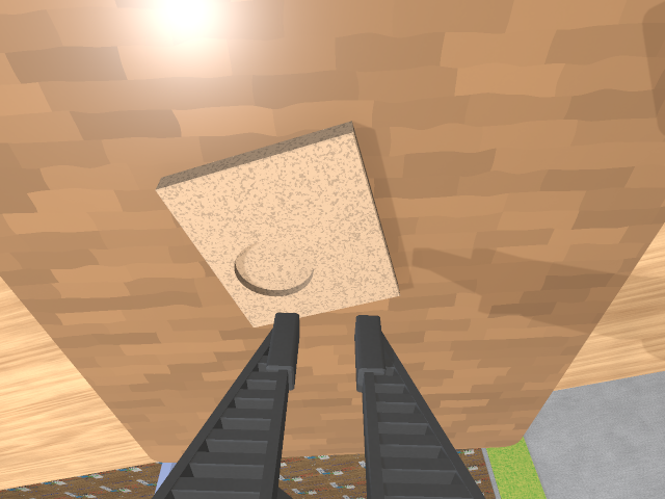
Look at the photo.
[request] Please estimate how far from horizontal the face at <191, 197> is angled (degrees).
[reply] 0
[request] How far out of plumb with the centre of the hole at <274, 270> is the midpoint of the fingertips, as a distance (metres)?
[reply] 0.03
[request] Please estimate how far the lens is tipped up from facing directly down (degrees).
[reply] 43
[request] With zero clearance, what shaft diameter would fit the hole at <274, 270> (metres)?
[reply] 0.03
